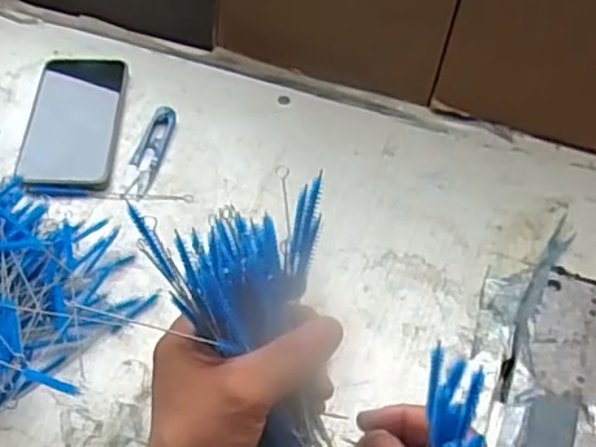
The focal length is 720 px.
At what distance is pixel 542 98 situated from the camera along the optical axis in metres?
0.662

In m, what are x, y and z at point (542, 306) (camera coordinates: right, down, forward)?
(0.164, 0.059, 0.520)

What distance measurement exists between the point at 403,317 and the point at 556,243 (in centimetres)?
14.0

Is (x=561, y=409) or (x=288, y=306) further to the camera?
(x=561, y=409)

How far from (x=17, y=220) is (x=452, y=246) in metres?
0.322

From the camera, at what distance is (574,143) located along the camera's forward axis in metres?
0.665

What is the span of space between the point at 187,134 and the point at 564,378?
355 mm

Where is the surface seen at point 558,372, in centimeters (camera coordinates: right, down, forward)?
(16.4, 9.7, 48.2)

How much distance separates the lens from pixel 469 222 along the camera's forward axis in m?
0.584

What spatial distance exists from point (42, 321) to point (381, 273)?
246mm

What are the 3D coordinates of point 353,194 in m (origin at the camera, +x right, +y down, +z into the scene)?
(0.042, -0.022, 0.601)

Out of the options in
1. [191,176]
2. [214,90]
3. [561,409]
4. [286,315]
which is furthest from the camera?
[214,90]

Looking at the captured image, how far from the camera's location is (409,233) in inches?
22.55

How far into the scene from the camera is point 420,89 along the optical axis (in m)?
0.682

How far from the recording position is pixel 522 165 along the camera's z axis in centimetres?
63.6

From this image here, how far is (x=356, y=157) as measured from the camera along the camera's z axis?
0.629 metres

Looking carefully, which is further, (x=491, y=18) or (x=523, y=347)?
(x=491, y=18)

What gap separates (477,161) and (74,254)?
34.0cm

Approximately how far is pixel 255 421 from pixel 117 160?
32.6cm

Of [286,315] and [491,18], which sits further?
[491,18]

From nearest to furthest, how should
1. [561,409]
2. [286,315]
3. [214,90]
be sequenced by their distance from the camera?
1. [286,315]
2. [561,409]
3. [214,90]

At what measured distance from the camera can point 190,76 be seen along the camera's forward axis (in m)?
0.689

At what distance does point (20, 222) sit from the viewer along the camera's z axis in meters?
0.492
